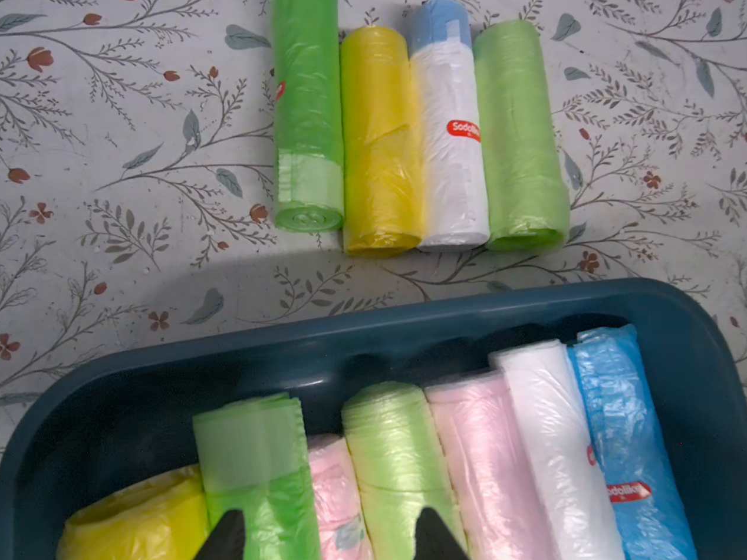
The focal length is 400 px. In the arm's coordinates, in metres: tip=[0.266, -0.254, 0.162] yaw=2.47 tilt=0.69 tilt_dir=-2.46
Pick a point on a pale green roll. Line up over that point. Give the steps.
Pale green roll: at (387, 420)
Spot straight below the gripper: (297, 472)
Gap right in the picture ≈ 0.047 m
Gap up in the picture ≈ 0.017 m
Picture right, in the arm's axes = (cos(yaw), sin(yaw)) = (cos(2.47), sin(2.47)) = (-0.783, 0.622)
Picture up, in the arm's axes = (-sin(yaw), cos(yaw)) = (-0.622, -0.783)
Move = gap right × picture right + gap up × picture up = 0.047 × (-0.783, 0.622) + 0.017 × (-0.622, -0.783) = (-0.047, 0.016) m
Goal = tip + move = (0.266, -0.254) + (-0.047, 0.016) = (0.219, -0.238) m
Distance to move = √((-0.047)² + 0.016²) = 0.050 m
Lined up before moving (within 0.02 m)? 0.050 ≥ 0.02, so no
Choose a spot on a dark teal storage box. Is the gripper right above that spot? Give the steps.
Dark teal storage box: at (104, 432)
Spot straight below the gripper: (297, 472)
Gap right in the picture ≈ -0.096 m
Gap up in the picture ≈ 0.011 m
Picture right, in the arm's axes = (cos(yaw), sin(yaw)) = (cos(2.47), sin(2.47)) = (-0.783, 0.622)
Picture up, in the arm's axes = (-sin(yaw), cos(yaw)) = (-0.622, -0.783)
Move = gap right × picture right + gap up × picture up = -0.096 × (-0.783, 0.622) + 0.011 × (-0.622, -0.783) = (0.068, -0.068) m
Goal = tip + move = (0.266, -0.254) + (0.068, -0.068) = (0.334, -0.322) m
Distance to move = √(0.068² + (-0.068)²) = 0.096 m
Lined up (within 0.02 m)? 0.096 ≥ 0.02, so no
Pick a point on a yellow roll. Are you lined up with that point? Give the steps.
Yellow roll: at (383, 228)
Spot straight below the gripper: (297, 472)
Gap right in the picture ≈ 0.051 m
Gap up in the picture ≈ 0.114 m
Picture right, in the arm's axes = (cos(yaw), sin(yaw)) = (cos(2.47), sin(2.47)) = (-0.783, 0.622)
Picture up, in the arm's axes = (-sin(yaw), cos(yaw)) = (-0.622, -0.783)
Move = gap right × picture right + gap up × picture up = 0.051 × (-0.783, 0.622) + 0.114 × (-0.622, -0.783) = (-0.111, -0.058) m
Goal = tip + move = (0.266, -0.254) + (-0.111, -0.058) = (0.155, -0.312) m
Distance to move = √((-0.111)² + (-0.058)²) = 0.125 m
Lined up (within 0.02 m)? 0.125 ≥ 0.02, so no
